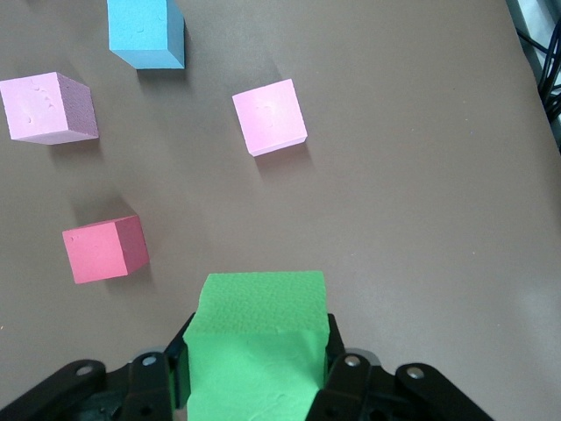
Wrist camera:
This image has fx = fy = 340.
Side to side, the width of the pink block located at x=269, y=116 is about 6.2 cm.
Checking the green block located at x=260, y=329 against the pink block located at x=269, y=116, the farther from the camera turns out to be the pink block.
